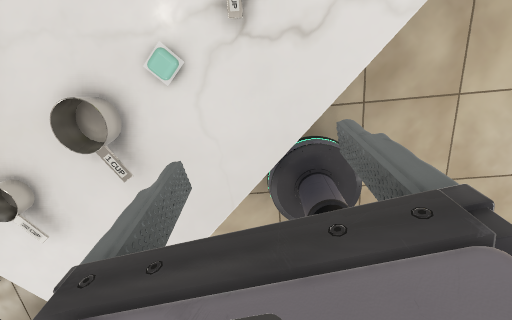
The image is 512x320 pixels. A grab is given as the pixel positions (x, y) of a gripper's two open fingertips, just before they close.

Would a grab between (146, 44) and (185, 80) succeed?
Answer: Yes

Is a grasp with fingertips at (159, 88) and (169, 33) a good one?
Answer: Yes

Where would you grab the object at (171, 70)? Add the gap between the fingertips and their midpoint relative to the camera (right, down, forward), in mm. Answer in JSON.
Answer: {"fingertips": [[146, 50], [182, 79]], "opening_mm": 65, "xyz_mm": [-135, -141, 386]}

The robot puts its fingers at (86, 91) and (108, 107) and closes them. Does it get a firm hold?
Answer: No

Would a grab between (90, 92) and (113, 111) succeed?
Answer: No

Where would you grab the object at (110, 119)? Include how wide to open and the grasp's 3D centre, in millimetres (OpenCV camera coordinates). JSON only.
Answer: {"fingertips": [[88, 156], [94, 134]], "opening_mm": 41, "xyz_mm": [-264, -23, 418]}

